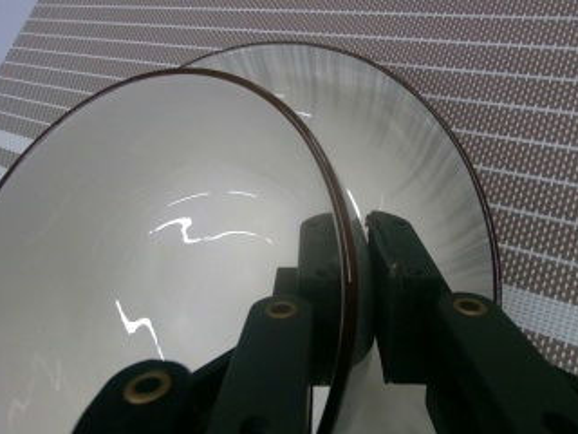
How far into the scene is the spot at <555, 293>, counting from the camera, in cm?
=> 11 cm, roughly.
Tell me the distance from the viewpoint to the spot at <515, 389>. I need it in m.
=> 0.05 m or so.
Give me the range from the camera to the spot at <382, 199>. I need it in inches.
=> 5 in.
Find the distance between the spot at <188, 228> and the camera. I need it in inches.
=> 6 in.
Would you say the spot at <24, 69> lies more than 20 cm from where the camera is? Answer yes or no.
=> Yes
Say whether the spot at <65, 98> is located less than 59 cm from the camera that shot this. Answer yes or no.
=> Yes
